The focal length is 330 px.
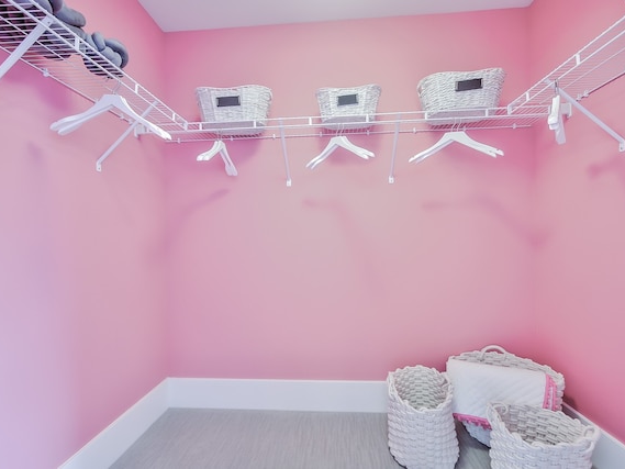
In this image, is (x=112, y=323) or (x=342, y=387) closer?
(x=112, y=323)

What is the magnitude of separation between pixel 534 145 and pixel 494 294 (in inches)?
35.5

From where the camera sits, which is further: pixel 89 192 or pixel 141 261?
pixel 141 261

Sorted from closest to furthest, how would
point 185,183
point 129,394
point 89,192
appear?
point 89,192, point 129,394, point 185,183

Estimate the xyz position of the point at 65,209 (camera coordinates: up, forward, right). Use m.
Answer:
(0.10, 1.34, -1.00)

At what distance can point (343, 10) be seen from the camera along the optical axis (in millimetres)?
1908

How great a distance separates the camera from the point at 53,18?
95cm

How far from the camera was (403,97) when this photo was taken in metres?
1.97

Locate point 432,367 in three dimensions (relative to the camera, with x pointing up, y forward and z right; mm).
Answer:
(-794, 1979, 715)

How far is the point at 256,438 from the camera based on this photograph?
1.77m

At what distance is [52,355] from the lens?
49.9 inches

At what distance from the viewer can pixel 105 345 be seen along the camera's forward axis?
155 centimetres

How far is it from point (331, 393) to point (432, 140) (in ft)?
5.39

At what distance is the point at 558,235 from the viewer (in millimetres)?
1754

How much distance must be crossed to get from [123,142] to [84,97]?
0.98ft

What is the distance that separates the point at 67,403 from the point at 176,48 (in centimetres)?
200

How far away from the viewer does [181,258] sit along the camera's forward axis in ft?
6.84

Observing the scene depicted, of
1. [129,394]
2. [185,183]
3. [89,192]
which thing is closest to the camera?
[89,192]

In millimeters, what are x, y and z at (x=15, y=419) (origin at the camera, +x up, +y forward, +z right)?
(-632, 1128, -1015)

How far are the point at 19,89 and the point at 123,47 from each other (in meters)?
0.39

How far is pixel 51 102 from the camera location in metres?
1.29

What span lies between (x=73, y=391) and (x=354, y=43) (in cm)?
227

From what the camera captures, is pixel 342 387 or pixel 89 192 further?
pixel 342 387
